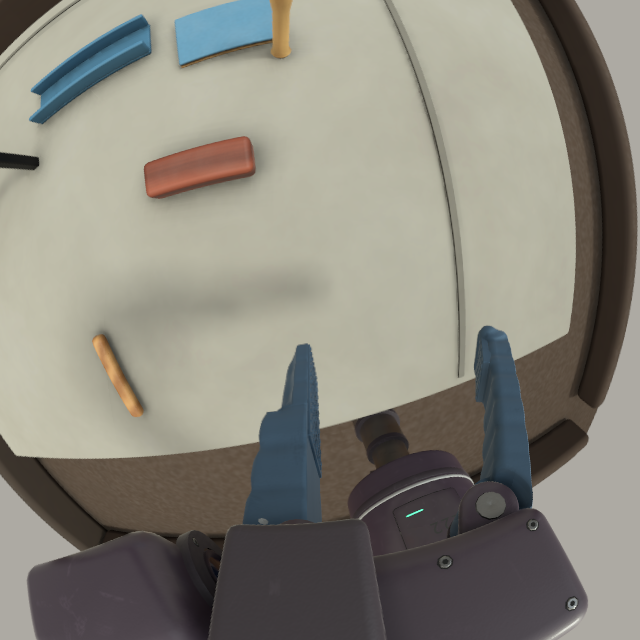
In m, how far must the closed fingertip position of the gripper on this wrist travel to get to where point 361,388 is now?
0.23

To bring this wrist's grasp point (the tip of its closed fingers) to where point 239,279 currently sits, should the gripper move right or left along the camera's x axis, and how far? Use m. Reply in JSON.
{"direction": "left", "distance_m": 0.096}

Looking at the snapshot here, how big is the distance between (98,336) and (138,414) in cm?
14.1

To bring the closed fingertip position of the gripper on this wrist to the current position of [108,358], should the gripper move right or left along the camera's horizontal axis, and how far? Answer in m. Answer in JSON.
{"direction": "left", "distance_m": 0.311}

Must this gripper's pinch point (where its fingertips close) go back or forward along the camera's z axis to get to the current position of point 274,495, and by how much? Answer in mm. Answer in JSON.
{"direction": "back", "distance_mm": 120}

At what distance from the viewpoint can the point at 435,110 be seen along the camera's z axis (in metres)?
0.28

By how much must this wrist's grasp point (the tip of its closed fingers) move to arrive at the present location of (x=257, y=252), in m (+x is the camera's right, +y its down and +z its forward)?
(-0.072, -0.114, 0.120)

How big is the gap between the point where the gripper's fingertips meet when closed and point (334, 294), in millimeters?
165

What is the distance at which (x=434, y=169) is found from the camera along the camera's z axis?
1.007ft

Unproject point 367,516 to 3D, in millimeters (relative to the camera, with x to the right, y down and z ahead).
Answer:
(92, 382, 434)

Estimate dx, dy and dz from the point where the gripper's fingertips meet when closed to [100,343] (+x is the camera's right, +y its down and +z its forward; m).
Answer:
(-0.318, 0.002, 0.110)

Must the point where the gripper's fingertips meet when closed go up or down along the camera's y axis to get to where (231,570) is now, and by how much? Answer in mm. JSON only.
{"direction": "down", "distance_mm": 18}

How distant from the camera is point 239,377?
14.81 inches

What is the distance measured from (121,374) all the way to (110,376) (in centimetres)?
1.9

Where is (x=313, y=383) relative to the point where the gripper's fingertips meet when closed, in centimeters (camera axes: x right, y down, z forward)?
(0.0, 0.8, -3.2)

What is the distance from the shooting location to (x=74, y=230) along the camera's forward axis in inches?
10.55

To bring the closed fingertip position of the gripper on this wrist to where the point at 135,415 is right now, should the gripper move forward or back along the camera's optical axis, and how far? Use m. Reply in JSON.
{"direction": "forward", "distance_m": 0.157}

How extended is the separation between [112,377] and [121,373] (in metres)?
0.02

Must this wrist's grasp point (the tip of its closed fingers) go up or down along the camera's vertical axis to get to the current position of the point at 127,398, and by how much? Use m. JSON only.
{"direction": "down", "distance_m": 0.091}

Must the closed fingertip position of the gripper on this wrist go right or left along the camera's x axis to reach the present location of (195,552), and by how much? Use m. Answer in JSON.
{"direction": "left", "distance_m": 0.032}
